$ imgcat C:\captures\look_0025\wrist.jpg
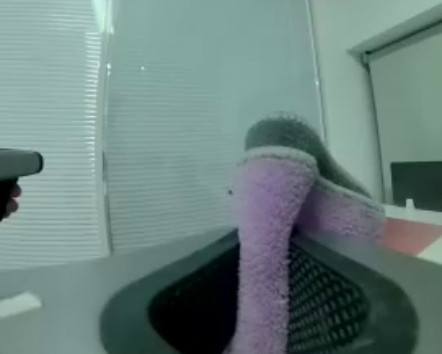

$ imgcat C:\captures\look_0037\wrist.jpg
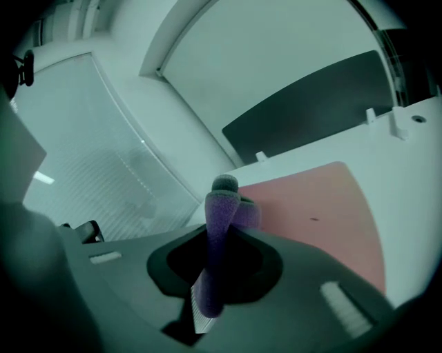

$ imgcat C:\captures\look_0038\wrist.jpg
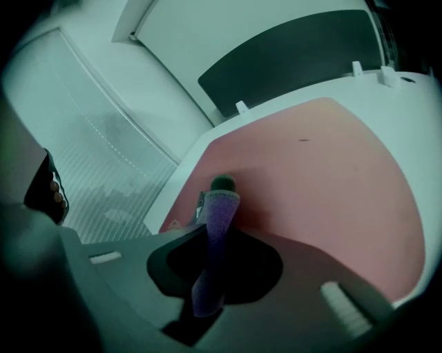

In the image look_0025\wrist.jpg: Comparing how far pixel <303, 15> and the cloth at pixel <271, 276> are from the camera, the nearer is the cloth at pixel <271, 276>.
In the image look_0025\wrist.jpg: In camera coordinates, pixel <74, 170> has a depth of 1.067 metres.
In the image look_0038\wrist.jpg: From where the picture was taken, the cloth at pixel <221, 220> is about 0.085 metres away.
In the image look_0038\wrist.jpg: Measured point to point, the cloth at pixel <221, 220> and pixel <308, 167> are 0.138 metres apart.
